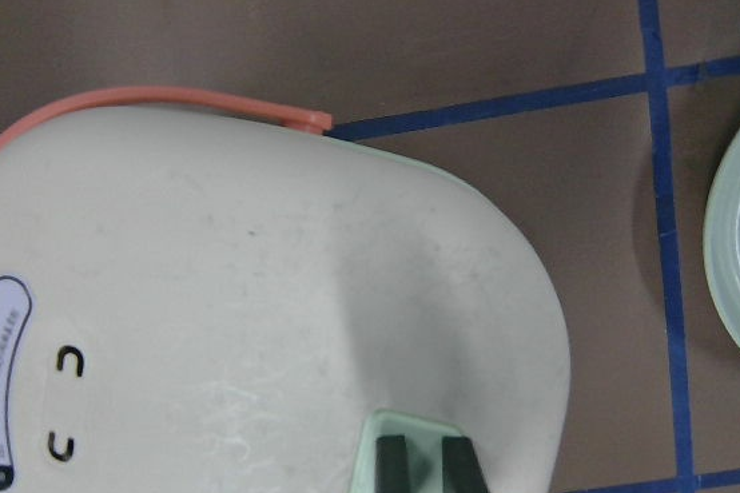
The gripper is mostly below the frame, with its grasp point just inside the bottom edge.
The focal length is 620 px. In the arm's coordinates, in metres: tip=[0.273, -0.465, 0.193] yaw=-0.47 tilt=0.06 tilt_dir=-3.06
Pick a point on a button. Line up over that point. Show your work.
Button: at (377, 432)
Spot straight below the gripper: (423, 472)
Gap right in the image ~ -0.012 m
Gap up in the image ~ 0.010 m
Image right, in the arm's axes = (cos(yaw), sin(yaw)) = (cos(-0.47), sin(-0.47)) = (0.892, -0.453)
Image up, in the arm's axes = (-sin(yaw), cos(yaw)) = (0.453, 0.892)
Move = gap right * image right + gap up * image up = -0.012 * (0.892, -0.453) + 0.010 * (0.453, 0.892) = (-0.006, 0.014) m
Target = tip + move = (0.273, -0.465) + (-0.006, 0.014) = (0.267, -0.451) m
Distance to move = sqrt((-0.006)**2 + 0.014**2) = 0.015 m
Lined up before the move (within 0.02 m)? 0.015 < 0.02, so yes
